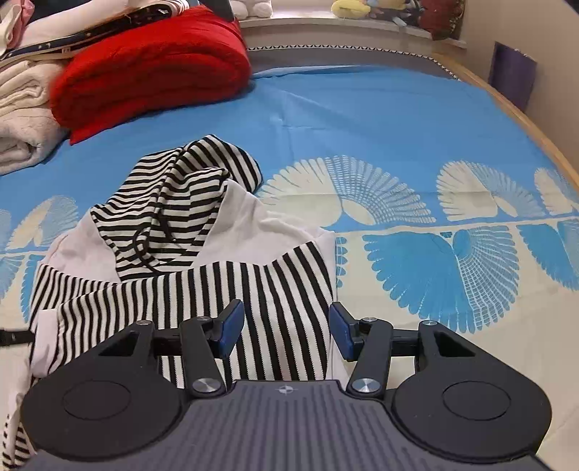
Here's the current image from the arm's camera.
Question: Depth to the spot at pixel (x=254, y=192), please. Reply in plain English.
Answer: I'd say 40.6 cm.

Question: What distance separates the bed sheet at (x=362, y=120) from the camera? Reply in plain English.
Answer: Roughly 52.1 cm from the viewpoint.

Question: At what distance from the camera does the spot at pixel (x=338, y=15) appear? Reply in plain English.
Answer: Looks like 79.6 cm.

Question: In this picture, how far from the camera is the spot at pixel (x=459, y=308)? Reply in plain English.
Answer: Estimated at 27.5 cm.

Question: What's the depth to the spot at pixel (x=189, y=189)? Reply in plain English.
Answer: The spot at pixel (x=189, y=189) sits about 36.3 cm away.

